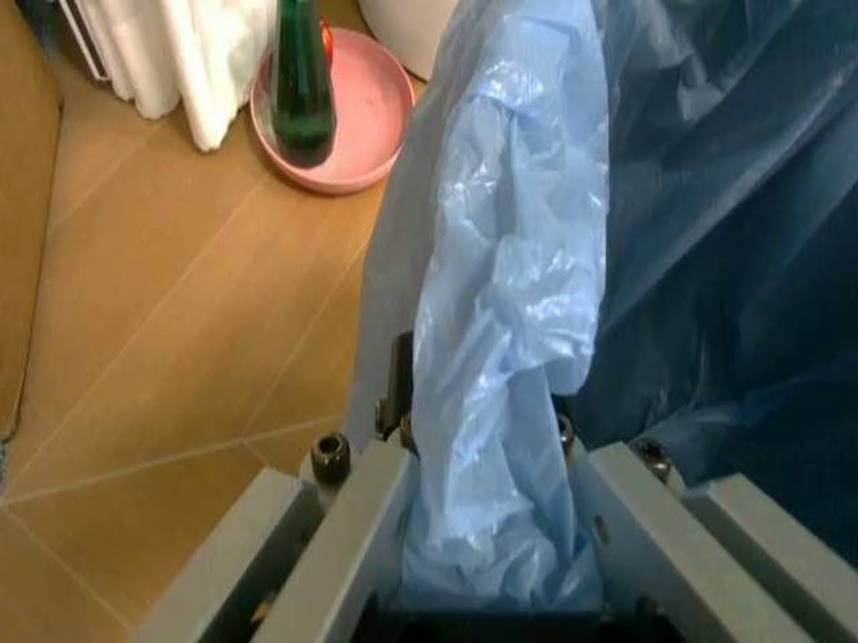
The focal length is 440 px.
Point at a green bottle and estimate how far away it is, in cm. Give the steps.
Location: (321, 113)
Opposite edges: (272, 83), (330, 83)
Apparent span = 330 - 272 = 58 px
Physical span ≈ 6.3 cm
Depth = focal length · physical span / apparent span = 440 · 6.3 / 58 = 47.8 cm
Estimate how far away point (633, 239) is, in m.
0.205
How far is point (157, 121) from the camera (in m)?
0.539
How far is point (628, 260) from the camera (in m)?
0.210
